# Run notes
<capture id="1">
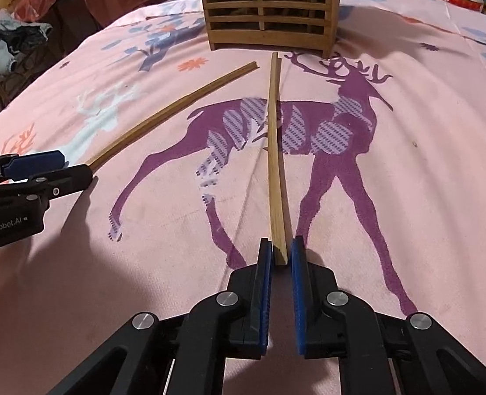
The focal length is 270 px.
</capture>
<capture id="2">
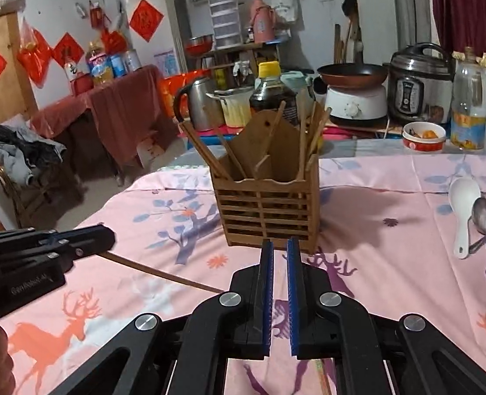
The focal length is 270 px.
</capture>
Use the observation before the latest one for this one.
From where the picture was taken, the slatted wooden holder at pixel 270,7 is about 223 mm away.
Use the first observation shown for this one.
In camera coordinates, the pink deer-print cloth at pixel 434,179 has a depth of 128 mm.
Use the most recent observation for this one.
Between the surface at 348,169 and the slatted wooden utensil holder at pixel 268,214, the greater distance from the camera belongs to the surface at 348,169.
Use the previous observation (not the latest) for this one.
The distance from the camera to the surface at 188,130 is 191 mm.
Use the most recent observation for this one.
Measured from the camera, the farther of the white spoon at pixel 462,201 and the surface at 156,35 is the surface at 156,35.
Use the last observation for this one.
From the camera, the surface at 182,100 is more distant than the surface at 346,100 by 351 mm.
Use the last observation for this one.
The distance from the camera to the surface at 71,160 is 2047 mm.
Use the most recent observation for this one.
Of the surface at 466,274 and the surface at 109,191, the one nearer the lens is the surface at 466,274.
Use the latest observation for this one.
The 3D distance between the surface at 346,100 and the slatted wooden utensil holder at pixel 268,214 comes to 591 mm.
